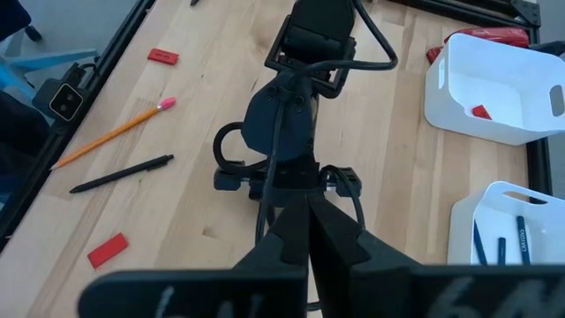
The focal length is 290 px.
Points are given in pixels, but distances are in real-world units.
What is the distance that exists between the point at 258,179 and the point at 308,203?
10.13 inches

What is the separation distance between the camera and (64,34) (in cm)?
146.6

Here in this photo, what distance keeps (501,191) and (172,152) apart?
0.473 metres

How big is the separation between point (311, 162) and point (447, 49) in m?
0.330

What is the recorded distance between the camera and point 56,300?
0.352 metres

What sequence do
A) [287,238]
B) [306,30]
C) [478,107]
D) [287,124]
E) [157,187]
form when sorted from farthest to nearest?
[478,107] > [157,187] > [306,30] > [287,124] > [287,238]

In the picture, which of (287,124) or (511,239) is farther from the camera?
(511,239)

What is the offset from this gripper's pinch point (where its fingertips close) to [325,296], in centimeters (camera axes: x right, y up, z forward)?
(0.2, -2.2, -2.6)

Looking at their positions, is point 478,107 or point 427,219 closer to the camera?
point 427,219

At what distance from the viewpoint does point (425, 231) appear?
42.4cm

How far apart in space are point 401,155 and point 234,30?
371 mm

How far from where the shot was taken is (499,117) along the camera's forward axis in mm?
504

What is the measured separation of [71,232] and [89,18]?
1597 millimetres

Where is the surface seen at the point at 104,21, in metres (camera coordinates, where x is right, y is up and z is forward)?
(-0.947, 0.727, 1.516)

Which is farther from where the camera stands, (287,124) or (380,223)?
(380,223)

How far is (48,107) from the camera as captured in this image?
0.387 metres

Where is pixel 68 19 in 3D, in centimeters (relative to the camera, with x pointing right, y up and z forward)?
(-113.2, 73.0, 150.3)

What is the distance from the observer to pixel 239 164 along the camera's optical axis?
38.4cm

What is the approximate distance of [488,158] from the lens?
0.478m

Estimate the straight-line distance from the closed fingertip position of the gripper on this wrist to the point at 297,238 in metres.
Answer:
0.039

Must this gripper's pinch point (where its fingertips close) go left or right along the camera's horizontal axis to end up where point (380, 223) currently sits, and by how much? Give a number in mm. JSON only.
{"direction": "right", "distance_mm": 135}

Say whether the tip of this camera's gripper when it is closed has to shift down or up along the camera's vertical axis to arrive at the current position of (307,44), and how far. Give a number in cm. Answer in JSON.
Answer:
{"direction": "up", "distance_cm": 13.1}

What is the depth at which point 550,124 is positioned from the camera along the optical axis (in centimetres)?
45.2

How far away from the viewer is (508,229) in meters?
0.430

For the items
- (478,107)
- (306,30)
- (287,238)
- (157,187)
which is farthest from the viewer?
(478,107)

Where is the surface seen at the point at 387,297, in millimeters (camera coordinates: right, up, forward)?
(17, -23, 46)

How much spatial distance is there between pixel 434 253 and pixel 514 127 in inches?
9.17
